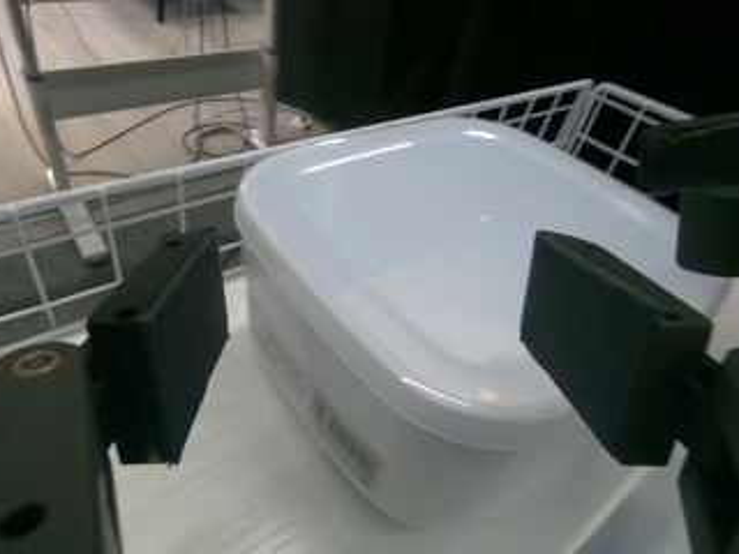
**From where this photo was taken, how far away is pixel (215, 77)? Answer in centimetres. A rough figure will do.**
About 152 cm from the camera.

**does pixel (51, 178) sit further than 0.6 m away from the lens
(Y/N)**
Y

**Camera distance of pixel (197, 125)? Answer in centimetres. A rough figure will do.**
Its depth is about 195 cm.

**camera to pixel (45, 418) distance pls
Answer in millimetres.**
Roughly 60 mm from the viewpoint.

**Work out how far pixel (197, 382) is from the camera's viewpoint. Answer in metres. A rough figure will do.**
0.10 m from the camera.

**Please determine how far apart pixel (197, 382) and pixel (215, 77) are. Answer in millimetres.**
They're about 1625 mm apart.

